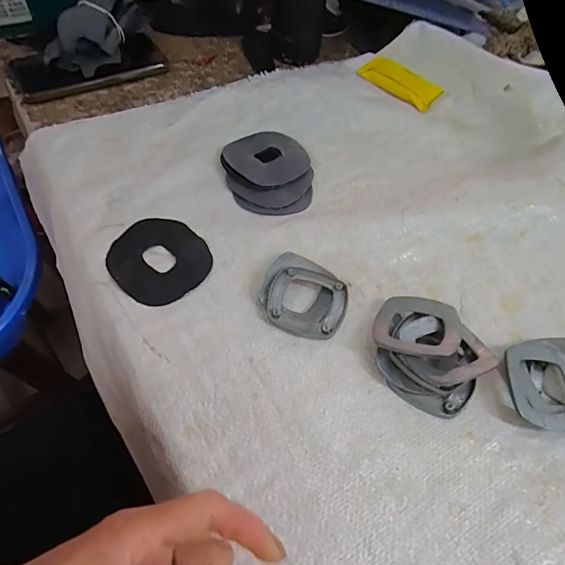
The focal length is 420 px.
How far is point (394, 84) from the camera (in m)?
0.514
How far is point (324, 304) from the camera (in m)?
0.336
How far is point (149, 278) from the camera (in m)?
0.350
